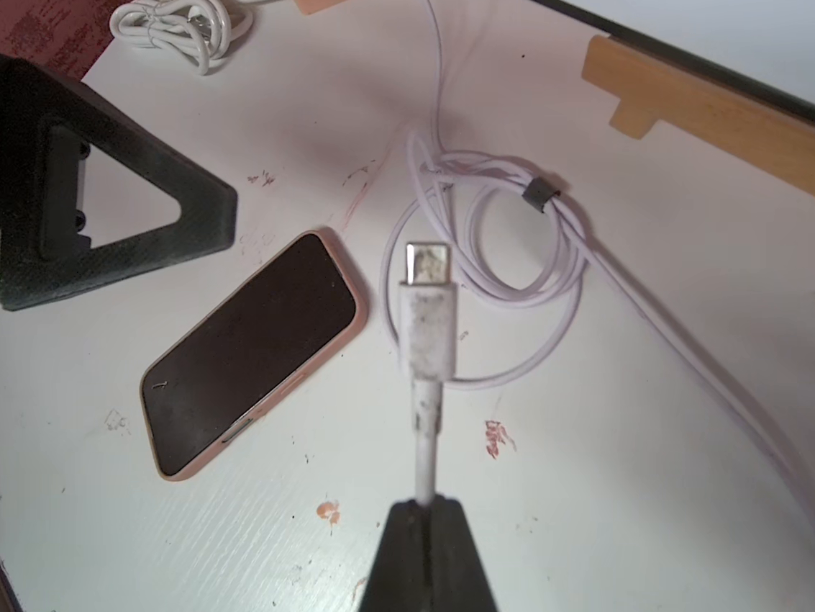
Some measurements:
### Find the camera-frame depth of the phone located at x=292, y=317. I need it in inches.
11.2

